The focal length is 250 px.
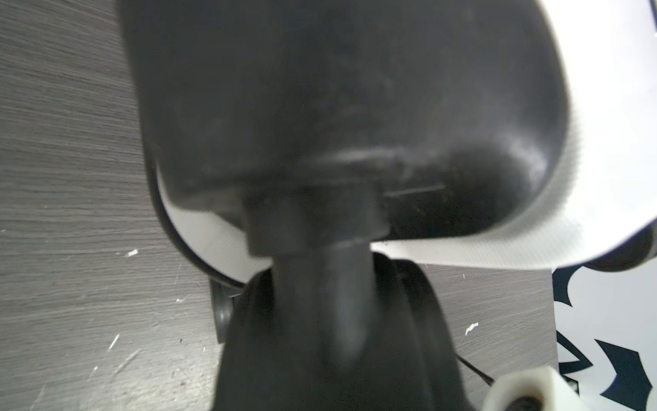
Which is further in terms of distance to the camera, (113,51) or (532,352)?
(532,352)

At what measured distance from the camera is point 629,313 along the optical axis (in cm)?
47.2

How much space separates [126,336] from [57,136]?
5.47 inches

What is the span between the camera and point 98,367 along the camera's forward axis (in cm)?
18.6

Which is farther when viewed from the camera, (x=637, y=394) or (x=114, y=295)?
(x=637, y=394)

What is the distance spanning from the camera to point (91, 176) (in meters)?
0.19

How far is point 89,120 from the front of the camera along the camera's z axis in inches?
7.35

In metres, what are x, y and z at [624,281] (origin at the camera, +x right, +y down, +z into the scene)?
(0.578, 0.139, 0.477)

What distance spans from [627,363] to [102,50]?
0.88 m

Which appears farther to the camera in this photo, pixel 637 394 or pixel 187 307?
pixel 637 394

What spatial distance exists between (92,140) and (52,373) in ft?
0.47

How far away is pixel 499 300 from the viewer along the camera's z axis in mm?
422

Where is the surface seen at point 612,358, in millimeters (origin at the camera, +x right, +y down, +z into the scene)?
(562, 283, 492)

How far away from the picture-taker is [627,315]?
1.557ft

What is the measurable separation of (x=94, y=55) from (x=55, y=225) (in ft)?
0.38

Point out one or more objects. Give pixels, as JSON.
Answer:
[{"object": "black corner guard", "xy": [321, 90]}]

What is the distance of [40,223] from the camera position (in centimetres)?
17.4

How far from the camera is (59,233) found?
178 millimetres
